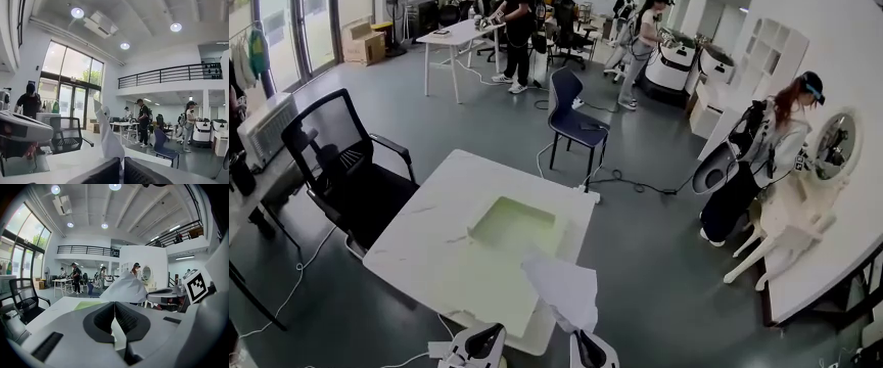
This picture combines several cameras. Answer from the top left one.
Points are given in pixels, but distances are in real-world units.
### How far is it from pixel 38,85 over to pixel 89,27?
Best guess: 4.21 metres.

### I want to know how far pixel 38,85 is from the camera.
The camera is 4.08 metres from pixel 38,85.

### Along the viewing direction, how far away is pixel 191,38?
Pixel 191,38 sits about 4.36 metres away.

